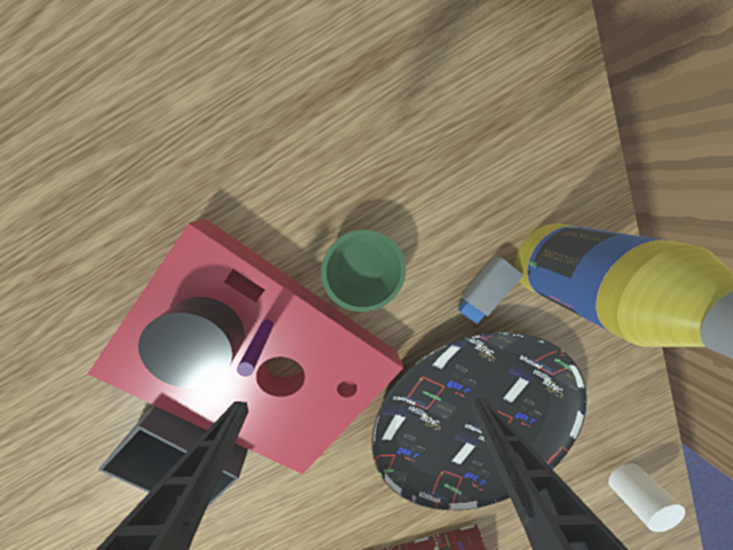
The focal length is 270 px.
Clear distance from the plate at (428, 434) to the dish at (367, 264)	57 millimetres
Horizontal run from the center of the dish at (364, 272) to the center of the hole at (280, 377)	98 millimetres
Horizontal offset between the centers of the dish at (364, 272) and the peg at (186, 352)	113 millimetres
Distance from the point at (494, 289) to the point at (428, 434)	151 millimetres
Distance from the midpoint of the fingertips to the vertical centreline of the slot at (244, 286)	67 millimetres
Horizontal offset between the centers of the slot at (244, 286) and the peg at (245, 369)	31 millimetres
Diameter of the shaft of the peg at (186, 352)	50 millimetres
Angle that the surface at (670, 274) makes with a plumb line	33 degrees
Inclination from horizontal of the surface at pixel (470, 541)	90 degrees
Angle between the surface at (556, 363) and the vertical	62 degrees
